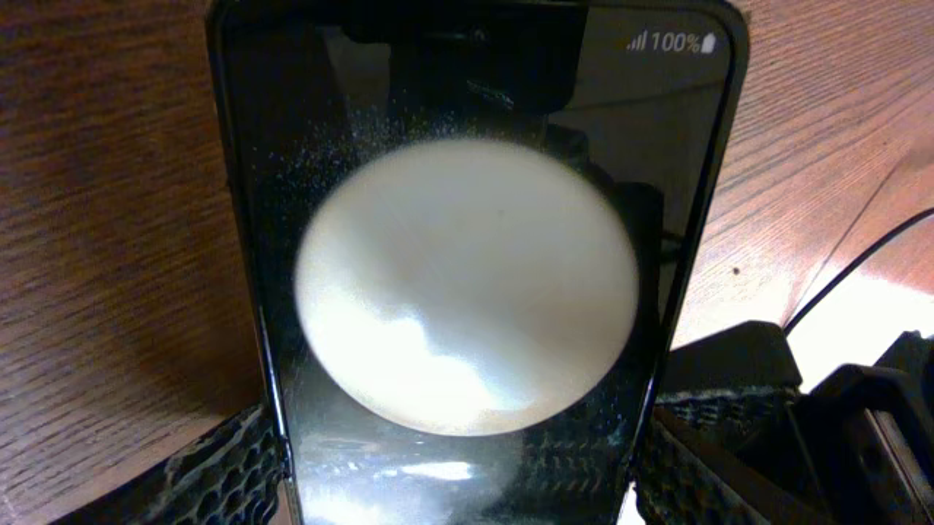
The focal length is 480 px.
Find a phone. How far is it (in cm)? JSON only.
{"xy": [594, 85], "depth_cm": 6.4}
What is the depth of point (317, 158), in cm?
6.6
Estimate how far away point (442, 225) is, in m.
0.071
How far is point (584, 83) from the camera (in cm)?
6.4
